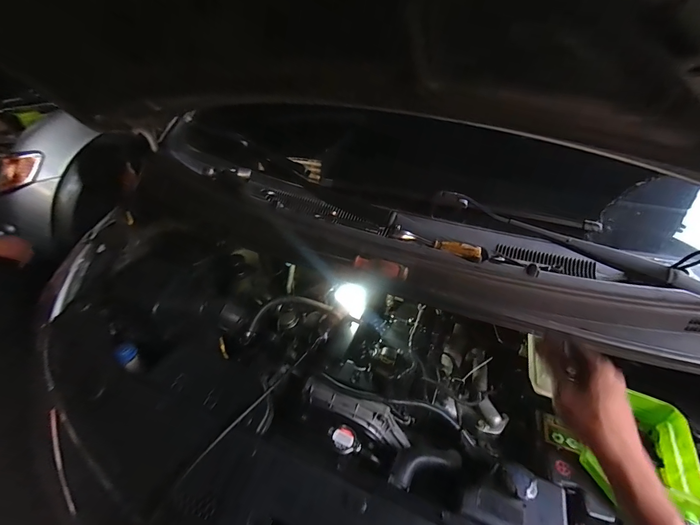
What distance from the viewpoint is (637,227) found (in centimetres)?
70.3

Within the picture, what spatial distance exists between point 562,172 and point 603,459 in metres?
0.607

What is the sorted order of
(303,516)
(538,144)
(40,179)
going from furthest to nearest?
(40,179), (538,144), (303,516)

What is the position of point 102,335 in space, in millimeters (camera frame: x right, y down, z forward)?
(-644, 189, 893)

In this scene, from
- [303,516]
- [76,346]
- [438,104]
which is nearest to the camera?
[303,516]

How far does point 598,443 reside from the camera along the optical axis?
0.332 meters

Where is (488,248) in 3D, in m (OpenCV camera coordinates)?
(0.282, -0.029, 0.700)

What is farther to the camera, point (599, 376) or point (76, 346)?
point (76, 346)

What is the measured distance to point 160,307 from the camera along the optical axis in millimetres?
863

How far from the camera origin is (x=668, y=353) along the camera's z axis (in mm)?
565

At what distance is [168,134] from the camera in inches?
40.63

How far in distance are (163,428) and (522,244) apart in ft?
2.554

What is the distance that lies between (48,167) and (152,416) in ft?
4.568

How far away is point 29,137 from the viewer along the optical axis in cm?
138.6

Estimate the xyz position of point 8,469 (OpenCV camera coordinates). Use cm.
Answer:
(-127.4, 77.2, 128.4)

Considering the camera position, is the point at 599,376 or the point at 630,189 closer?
the point at 599,376

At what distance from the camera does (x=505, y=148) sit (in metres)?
0.780

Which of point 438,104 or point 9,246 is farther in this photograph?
point 9,246

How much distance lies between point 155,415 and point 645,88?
3.004 ft

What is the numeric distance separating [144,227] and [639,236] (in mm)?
1240

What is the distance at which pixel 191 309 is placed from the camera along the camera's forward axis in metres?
0.922

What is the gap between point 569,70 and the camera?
20.82 inches

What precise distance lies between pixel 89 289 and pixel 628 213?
50.08 inches
